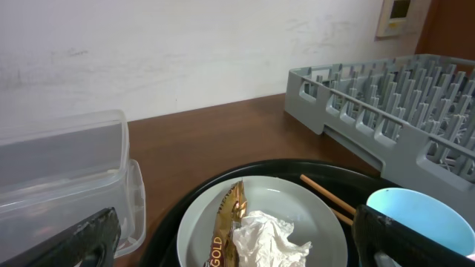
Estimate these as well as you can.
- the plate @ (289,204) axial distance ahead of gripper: 7 in
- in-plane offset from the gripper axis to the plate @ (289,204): 3 in to the right / 6 in down
